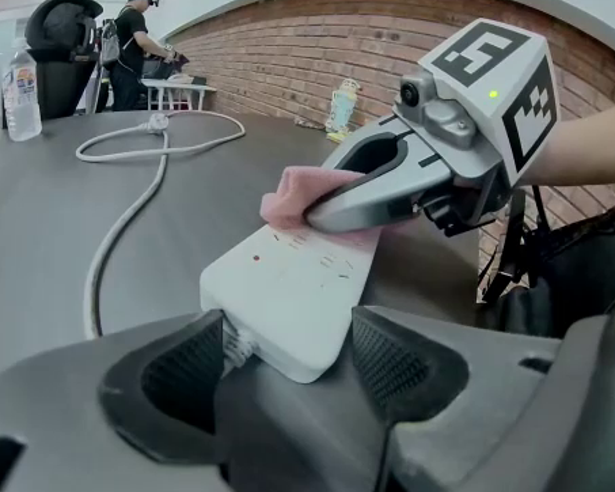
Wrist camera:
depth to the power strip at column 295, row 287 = 12 centimeters.
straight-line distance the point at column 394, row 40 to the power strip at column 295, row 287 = 95 centimeters.
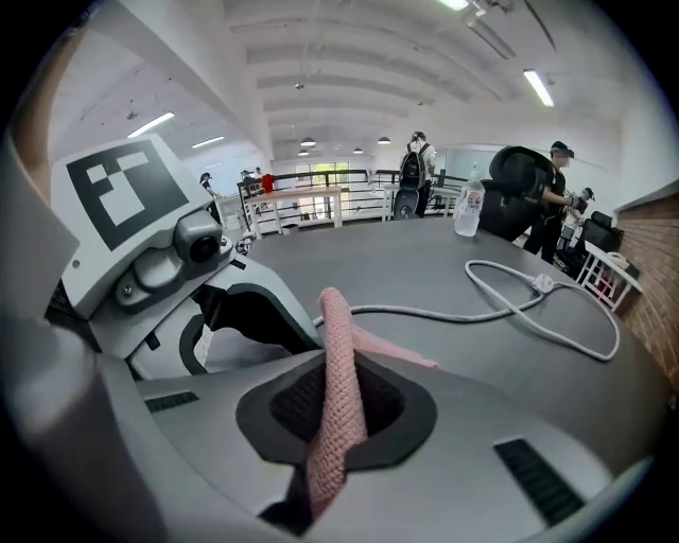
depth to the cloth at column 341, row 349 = 9 centimeters.
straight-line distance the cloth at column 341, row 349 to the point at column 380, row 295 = 15 centimeters.
